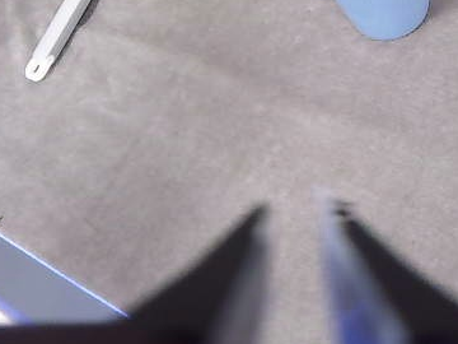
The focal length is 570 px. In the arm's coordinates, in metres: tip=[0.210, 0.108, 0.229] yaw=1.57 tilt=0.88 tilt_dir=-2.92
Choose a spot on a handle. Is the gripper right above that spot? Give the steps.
Handle: pixel (62, 26)
Spot straight below the gripper: (396, 326)
Gap right in the picture ≈ -0.264 m
Gap up in the picture ≈ 0.242 m
Picture right, in the arm's axes = (cos(yaw), sin(yaw)) = (cos(1.57), sin(1.57)) = (0.001, 1.000)
Picture up, in the arm's axes = (-sin(yaw), cos(yaw)) = (-1.000, 0.001)
Move = gap right × picture right + gap up × picture up = -0.264 × (0.001, 1.000) + 0.242 × (-1.000, 0.001) = (-0.242, -0.264) m
Target = tip + move = (0.210, 0.108) + (-0.242, -0.264) = (-0.032, -0.156) m
Length of the move = √((-0.242)² + (-0.264)²) = 0.358 m
Lined up (within 0.02 m)? 0.358 ≥ 0.02, so no
